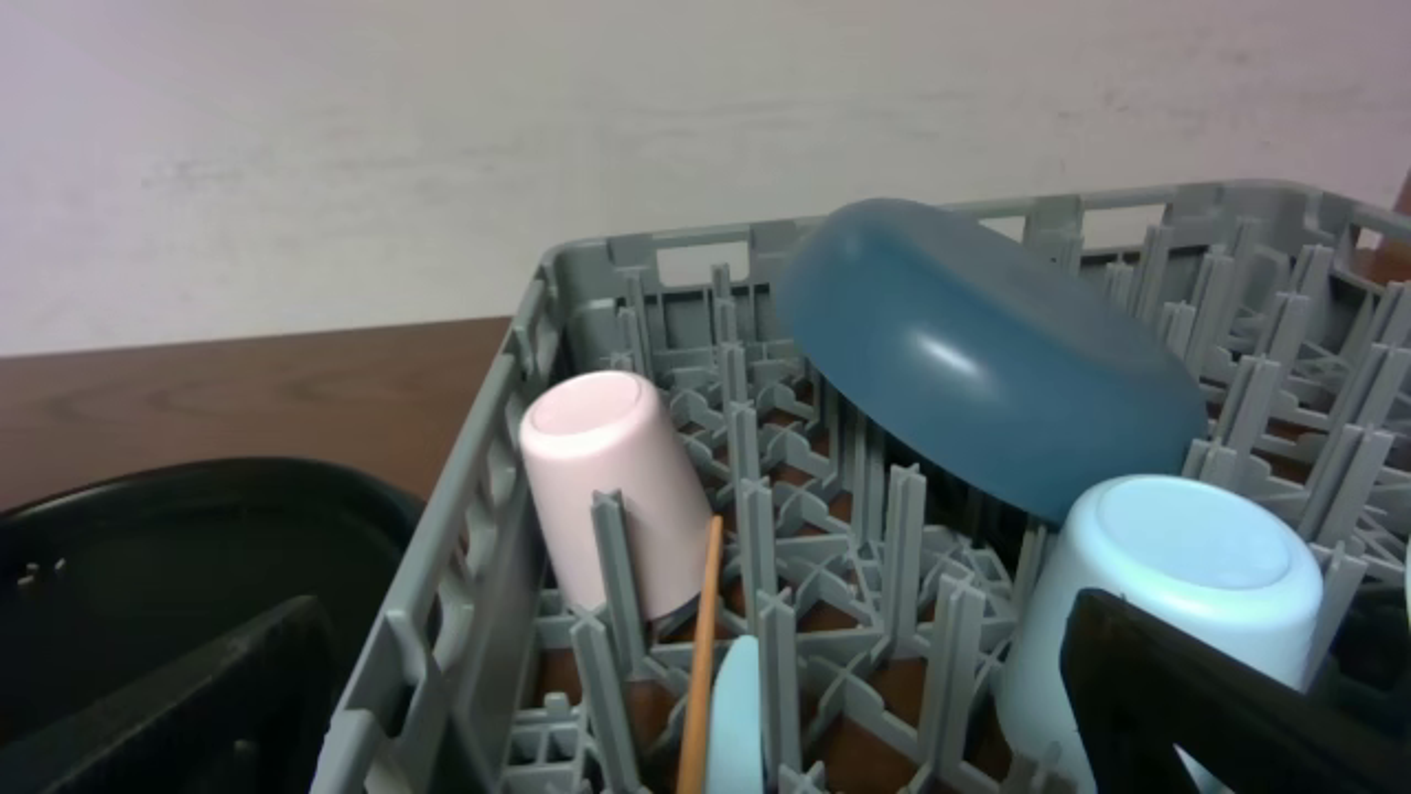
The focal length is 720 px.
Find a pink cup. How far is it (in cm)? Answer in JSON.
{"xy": [600, 444], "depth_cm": 25.9}
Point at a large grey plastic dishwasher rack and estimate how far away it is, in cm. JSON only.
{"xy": [1242, 287], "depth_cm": 46.8}
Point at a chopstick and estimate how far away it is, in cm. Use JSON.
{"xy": [702, 653], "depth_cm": 25.2}
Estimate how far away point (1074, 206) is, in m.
0.469
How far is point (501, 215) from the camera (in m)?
0.584
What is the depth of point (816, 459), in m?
0.386
